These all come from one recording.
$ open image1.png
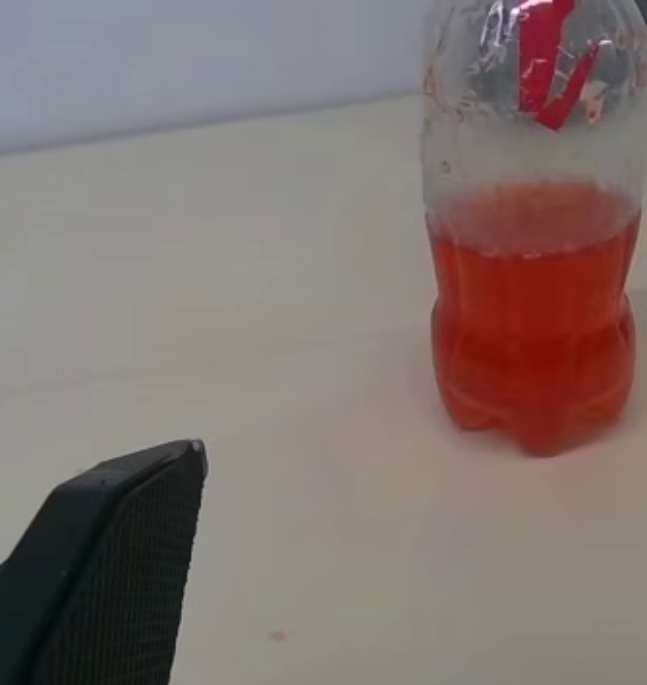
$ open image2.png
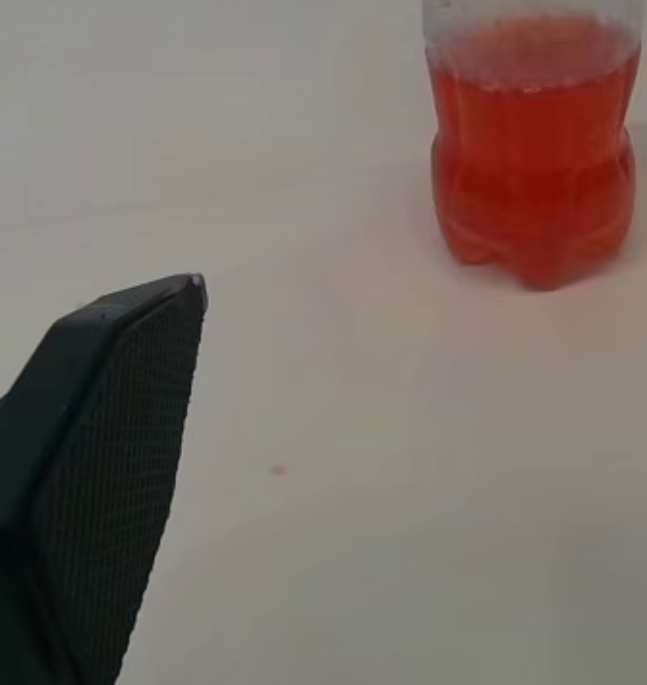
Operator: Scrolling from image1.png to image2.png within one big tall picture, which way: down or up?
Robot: down
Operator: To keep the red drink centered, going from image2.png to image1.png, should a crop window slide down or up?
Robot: down
